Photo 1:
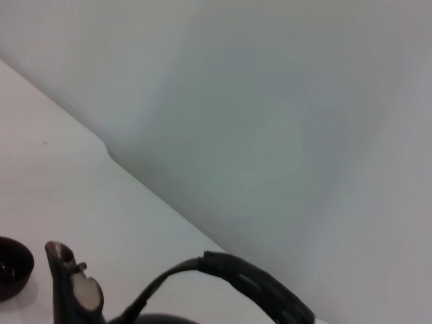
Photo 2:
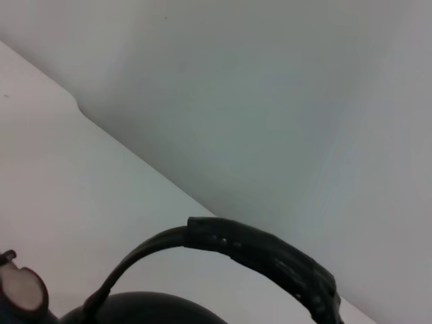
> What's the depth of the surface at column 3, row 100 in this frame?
Looks like 472 mm.
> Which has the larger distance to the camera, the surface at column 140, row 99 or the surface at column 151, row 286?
The surface at column 140, row 99.
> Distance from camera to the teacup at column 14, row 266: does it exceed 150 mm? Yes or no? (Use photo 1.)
yes
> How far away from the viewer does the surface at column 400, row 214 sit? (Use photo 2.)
Somewhere near 396 mm.
